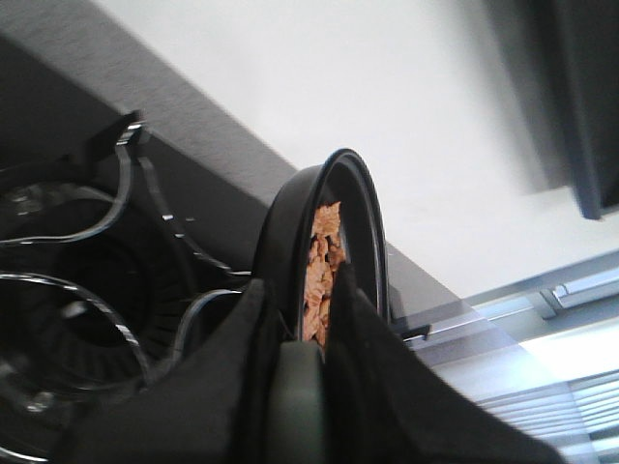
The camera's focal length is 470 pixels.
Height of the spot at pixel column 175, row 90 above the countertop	0.0 cm
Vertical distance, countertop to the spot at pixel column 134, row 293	3.8 cm
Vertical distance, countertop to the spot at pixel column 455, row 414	25.0 cm
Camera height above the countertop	27.0 cm
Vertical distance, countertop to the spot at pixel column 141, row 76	0.0 cm
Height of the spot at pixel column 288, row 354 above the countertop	20.9 cm
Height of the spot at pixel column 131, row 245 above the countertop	3.9 cm
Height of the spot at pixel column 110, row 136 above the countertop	4.8 cm
